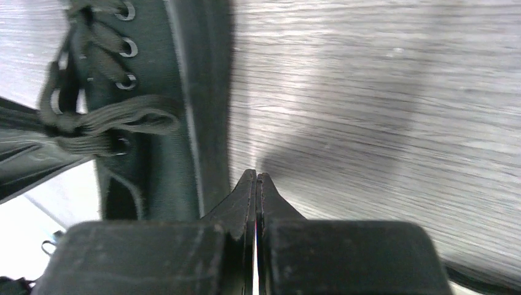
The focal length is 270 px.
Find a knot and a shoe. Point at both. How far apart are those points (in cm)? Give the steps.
Knot: at (67, 119), depth ≈ 12.5 cm
Shoe: at (145, 52), depth ≈ 12.1 cm
Gap in the image plane ≈ 5.0 cm
Depth gap = 12.5 - 12.1 = 0.4 cm
Distance = √(gap in the image plane² + depth gap²) = √(5.0² + 0.4²) = 5.0 cm
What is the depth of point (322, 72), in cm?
11.5
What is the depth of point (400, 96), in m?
0.102
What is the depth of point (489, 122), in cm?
9.0
